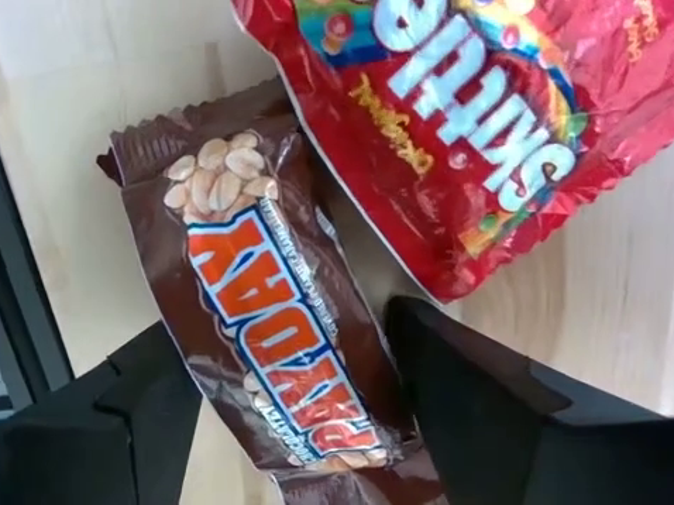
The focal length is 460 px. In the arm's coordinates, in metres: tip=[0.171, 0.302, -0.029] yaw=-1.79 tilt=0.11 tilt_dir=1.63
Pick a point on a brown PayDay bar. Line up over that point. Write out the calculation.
Brown PayDay bar: pixel (272, 336)
Going straight down, the gripper lands at: (314, 327)
Gap right in the picture ≈ -0.007 m
Gap up in the picture ≈ 0.015 m
Picture right, in the arm's axes = (cos(yaw), sin(yaw)) = (cos(-1.79), sin(-1.79)) = (-0.217, -0.976)
Picture up, in the arm's axes = (-sin(yaw), cos(yaw)) = (0.976, -0.217)
Move = gap right × picture right + gap up × picture up = -0.007 × (-0.217, -0.976) + 0.015 × (0.976, -0.217) = (0.016, 0.004) m
New position = tip + move = (0.171, 0.302) + (0.016, 0.004) = (0.187, 0.306) m
Length of the move = √(0.016² + 0.004²) = 0.016 m
Already lined up (within 0.02 m)? 0.016 < 0.02, so yes
